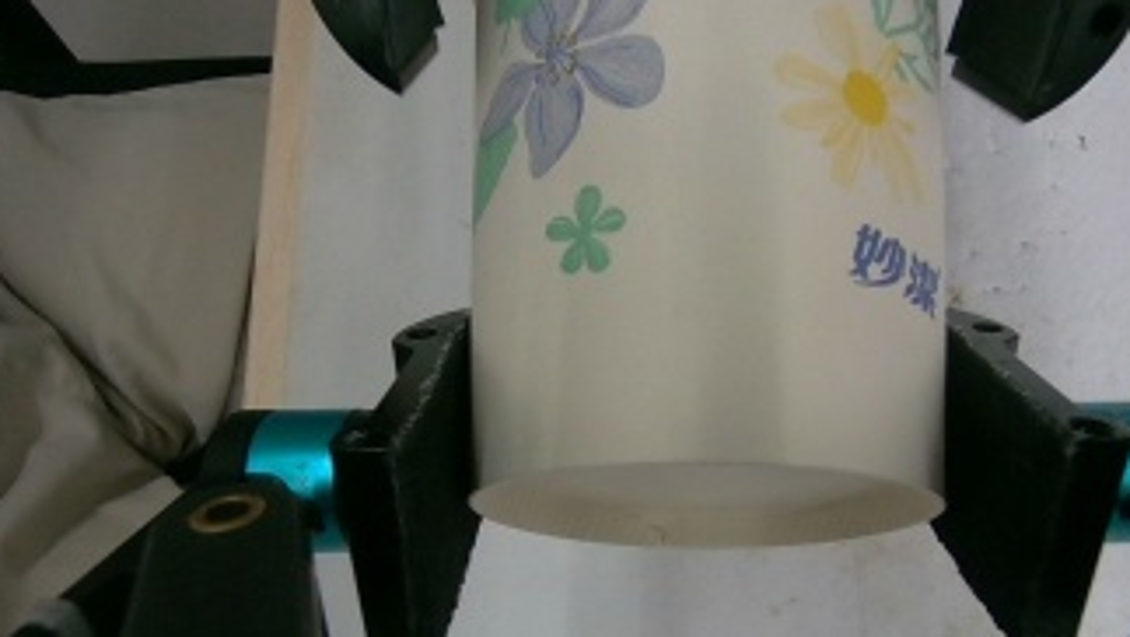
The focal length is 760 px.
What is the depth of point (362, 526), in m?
0.070
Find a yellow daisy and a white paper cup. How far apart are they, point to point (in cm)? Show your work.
Yellow daisy: at (862, 92), depth ≈ 7.1 cm
White paper cup: at (711, 278), depth ≈ 6.6 cm
Offset across the image ≈ 2.3 cm
Depth offset = 7.1 − 6.6 = 0.5 cm
Straight-line distance = √(offset across the image² + depth offset²) = √(2.3² + 0.5²) = 2.4 cm
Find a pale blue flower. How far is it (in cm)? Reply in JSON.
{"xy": [596, 64], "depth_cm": 7.1}
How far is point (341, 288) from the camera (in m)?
0.200
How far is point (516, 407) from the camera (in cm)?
7.1
